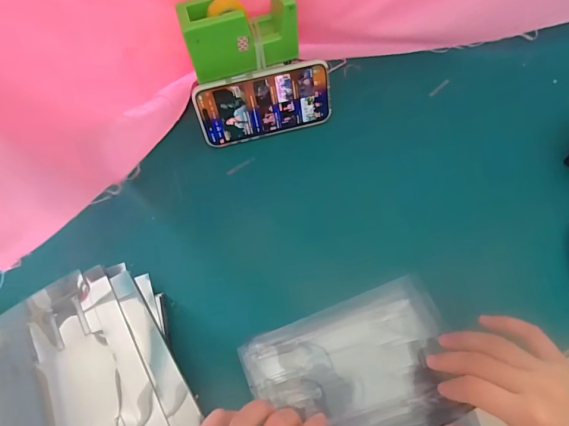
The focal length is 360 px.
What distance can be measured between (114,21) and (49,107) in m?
0.14

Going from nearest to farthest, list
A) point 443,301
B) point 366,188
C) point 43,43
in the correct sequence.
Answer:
point 43,43
point 443,301
point 366,188

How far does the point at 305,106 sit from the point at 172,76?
0.652ft

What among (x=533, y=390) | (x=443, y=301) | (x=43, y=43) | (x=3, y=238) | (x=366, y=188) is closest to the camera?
(x=533, y=390)

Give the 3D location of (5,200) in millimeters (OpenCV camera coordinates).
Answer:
(-245, -11, 312)

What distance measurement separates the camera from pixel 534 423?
23.1 cm

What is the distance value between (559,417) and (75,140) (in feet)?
1.59

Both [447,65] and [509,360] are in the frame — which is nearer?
[509,360]

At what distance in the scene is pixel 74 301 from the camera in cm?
34.0

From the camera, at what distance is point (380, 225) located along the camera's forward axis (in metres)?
0.53

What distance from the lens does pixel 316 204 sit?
552mm

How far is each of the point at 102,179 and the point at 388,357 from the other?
14.47 inches

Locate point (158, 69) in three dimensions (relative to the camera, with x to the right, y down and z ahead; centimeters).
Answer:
(-17.1, -19.5, 48.2)

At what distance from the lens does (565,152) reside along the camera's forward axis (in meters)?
0.42

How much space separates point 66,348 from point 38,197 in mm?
142

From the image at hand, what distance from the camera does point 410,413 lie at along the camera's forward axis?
34.5cm

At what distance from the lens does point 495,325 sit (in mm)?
284

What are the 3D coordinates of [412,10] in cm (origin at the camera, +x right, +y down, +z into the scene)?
(16.8, -26.6, 46.6)

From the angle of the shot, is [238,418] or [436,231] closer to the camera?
[238,418]

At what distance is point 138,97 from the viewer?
0.47 meters

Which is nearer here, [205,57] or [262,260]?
[205,57]

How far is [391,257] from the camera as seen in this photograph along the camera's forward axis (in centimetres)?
51.5

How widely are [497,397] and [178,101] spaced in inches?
18.94
